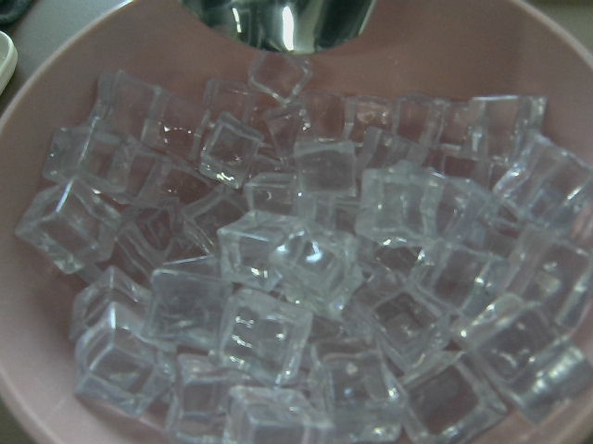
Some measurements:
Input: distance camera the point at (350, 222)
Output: 6.2 inches
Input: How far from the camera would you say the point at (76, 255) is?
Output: 6.0 inches
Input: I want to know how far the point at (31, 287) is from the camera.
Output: 5.5 inches
